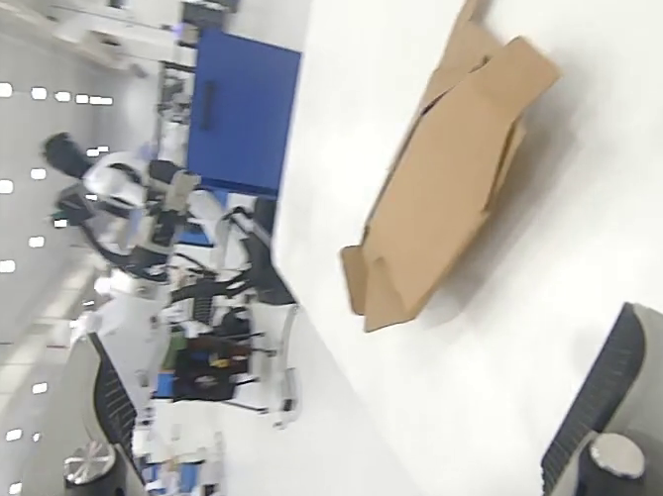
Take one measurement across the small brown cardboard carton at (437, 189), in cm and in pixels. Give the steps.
True span ≈ 16.3 cm
Opposite edges: (368, 330), (510, 41)
Span in pixels = √((510 - 368)² + (330 - 41)²) = 322 px
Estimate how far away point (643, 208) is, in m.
0.170
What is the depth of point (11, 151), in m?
6.038
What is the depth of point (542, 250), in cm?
21.4
